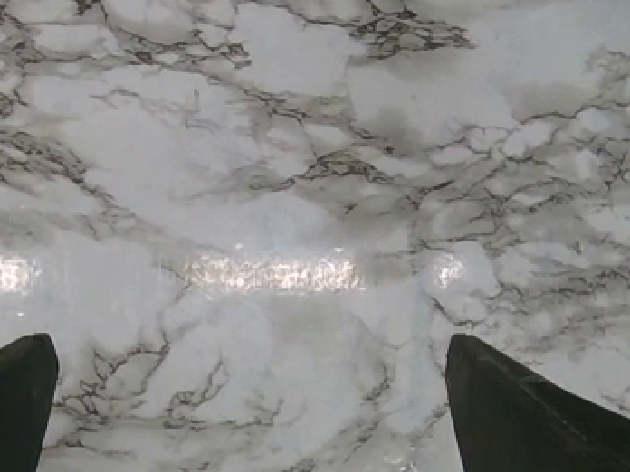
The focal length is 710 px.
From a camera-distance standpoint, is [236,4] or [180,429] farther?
[236,4]

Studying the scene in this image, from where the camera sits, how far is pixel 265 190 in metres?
0.314

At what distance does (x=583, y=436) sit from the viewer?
92 mm

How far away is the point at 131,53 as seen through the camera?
0.299m

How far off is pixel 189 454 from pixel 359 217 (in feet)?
0.426

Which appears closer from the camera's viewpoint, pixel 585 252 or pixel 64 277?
pixel 64 277

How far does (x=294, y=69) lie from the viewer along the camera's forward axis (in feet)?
1.077

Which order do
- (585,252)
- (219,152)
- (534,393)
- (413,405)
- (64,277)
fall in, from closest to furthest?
(534,393)
(64,277)
(219,152)
(413,405)
(585,252)

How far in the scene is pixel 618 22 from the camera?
1.356 ft

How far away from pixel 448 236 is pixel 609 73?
0.145 meters

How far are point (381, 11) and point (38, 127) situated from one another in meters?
0.172

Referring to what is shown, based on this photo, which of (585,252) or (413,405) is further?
(585,252)

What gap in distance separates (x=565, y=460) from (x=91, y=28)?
0.265m

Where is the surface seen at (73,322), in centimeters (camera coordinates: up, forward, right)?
(-3.4, 27.4, -9.6)

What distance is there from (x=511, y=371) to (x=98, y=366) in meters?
0.198

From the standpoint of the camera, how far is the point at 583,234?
0.382 m

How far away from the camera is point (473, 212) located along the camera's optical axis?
0.356m

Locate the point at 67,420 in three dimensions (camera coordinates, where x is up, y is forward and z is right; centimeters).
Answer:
(-7.2, 26.8, -9.6)

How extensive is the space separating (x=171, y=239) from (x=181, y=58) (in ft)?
0.261

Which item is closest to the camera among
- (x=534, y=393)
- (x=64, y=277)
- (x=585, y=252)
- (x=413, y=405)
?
(x=534, y=393)

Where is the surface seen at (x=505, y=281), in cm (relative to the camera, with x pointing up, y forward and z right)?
(-2.3, 35.9, 9.5)

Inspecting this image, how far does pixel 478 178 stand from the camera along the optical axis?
1.183 feet

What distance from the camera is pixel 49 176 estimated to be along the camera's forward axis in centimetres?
27.9
